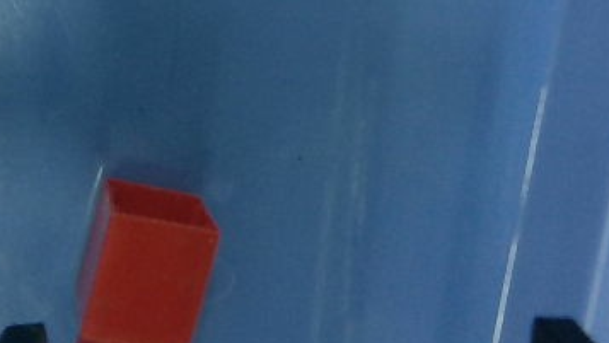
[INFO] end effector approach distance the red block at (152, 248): 5.2 centimeters.
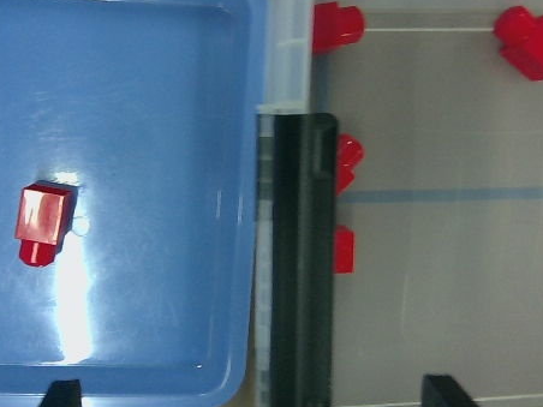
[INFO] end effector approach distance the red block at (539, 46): 26.7 centimeters.
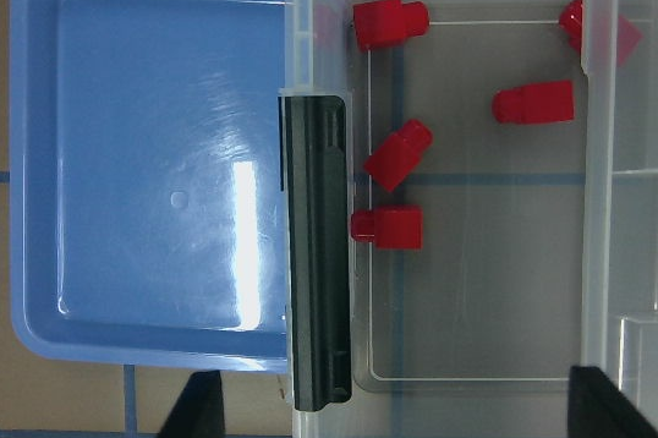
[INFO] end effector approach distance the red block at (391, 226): 28.4 centimeters.
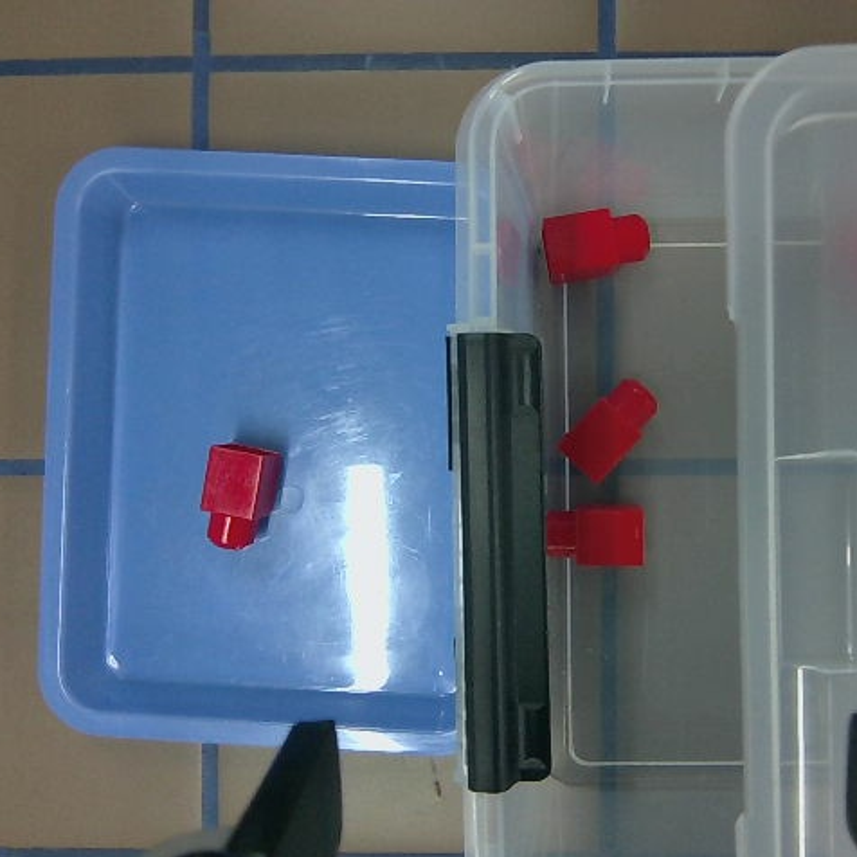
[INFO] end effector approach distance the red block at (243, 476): 30.0 centimeters.
